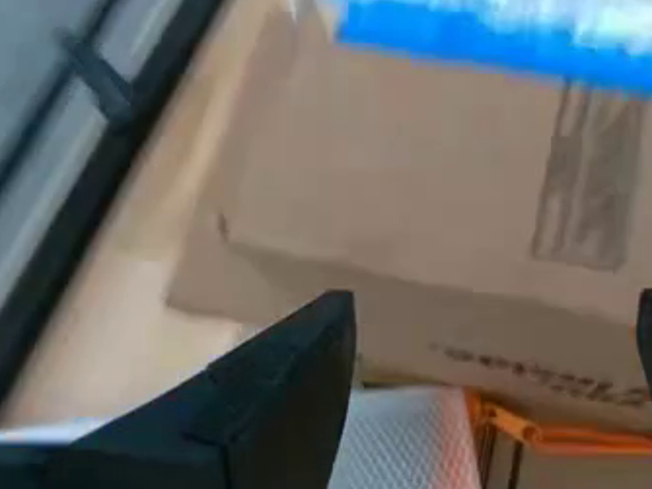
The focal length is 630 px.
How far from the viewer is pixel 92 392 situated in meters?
0.334

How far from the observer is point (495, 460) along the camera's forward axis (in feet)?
0.885

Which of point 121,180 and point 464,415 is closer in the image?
point 464,415

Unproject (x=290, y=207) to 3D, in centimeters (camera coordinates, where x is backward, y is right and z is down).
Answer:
(-17.3, -0.9, -1.0)

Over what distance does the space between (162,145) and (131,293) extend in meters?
0.088

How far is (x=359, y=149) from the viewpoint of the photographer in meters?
0.173

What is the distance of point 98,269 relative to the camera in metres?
0.359

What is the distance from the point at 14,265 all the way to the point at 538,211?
292mm

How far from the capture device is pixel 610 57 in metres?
0.162

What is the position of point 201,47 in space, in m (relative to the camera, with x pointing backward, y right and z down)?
(-0.402, -0.075, -0.121)

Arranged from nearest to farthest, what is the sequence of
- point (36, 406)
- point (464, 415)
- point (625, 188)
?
1. point (625, 188)
2. point (464, 415)
3. point (36, 406)

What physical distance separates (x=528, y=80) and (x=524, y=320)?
6.6 centimetres

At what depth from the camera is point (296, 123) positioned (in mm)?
182

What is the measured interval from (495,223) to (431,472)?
0.436 ft

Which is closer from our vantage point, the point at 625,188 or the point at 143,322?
the point at 625,188

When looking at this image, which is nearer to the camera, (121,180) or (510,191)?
(510,191)

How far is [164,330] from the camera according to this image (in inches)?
13.24

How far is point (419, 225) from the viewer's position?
16.0 cm

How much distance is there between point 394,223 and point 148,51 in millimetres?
281

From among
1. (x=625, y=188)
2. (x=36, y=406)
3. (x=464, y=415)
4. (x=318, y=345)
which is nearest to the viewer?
(x=318, y=345)

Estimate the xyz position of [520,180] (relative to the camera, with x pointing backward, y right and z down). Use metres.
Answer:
(-0.156, 0.050, -0.016)

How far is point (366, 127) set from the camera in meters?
0.174
